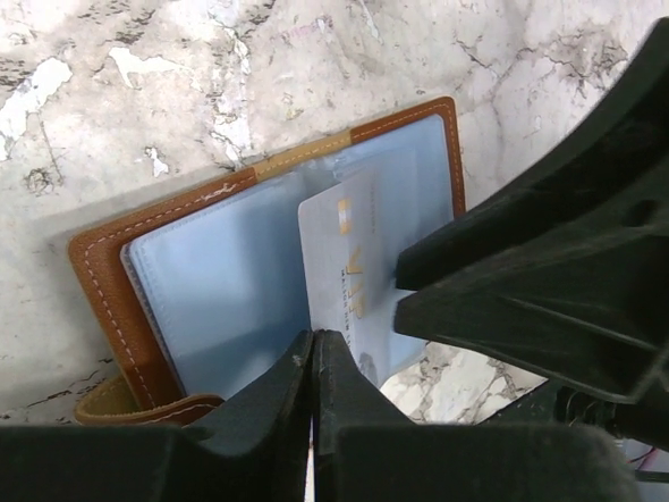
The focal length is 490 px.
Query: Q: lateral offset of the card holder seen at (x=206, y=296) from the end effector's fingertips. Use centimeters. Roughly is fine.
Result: Left: 3cm.
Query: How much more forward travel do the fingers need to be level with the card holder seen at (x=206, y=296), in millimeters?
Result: 6mm.
